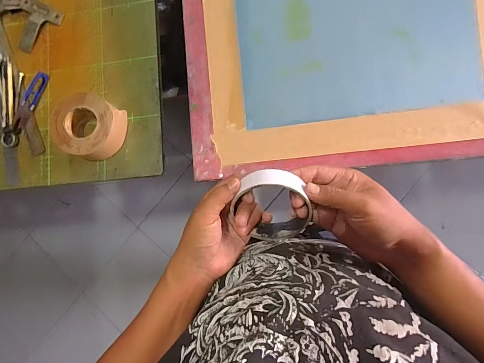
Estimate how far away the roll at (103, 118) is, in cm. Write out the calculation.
Endpoints: (50, 126), (128, 125)
Real size ≈ 12.3 cm
Size in pixels = √((128 - 50)² + (126 - 125)²) = 78 px
Focal length ≈ 310 px
Distance = focal length · real size / size in pixels = 310 · 12.3 / 78 = 48.9 cm
